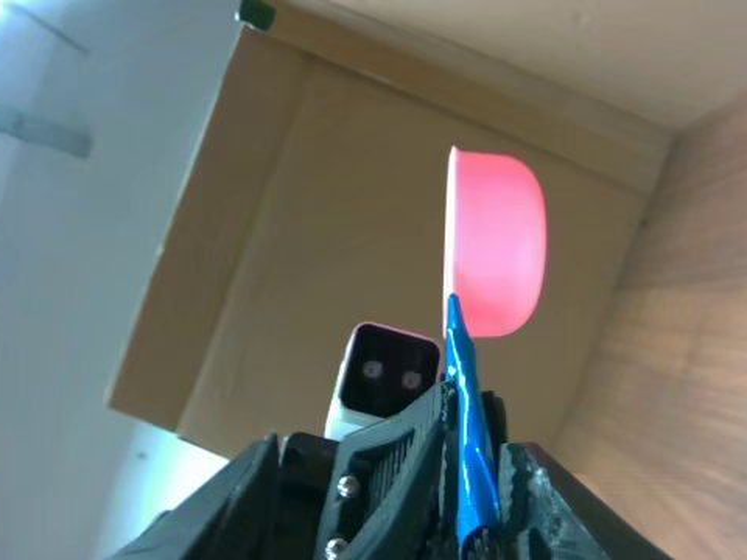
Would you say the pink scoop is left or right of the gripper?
Right
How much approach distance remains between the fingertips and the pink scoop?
7.8cm
